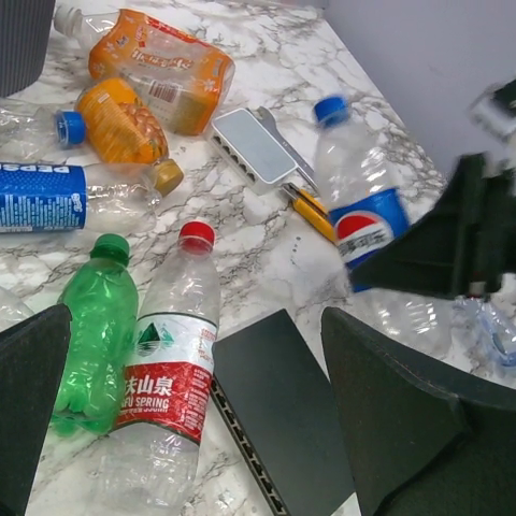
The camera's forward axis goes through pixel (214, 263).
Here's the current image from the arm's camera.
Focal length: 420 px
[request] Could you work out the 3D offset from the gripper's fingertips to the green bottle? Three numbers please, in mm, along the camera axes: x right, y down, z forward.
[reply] (-72, 7, 146)
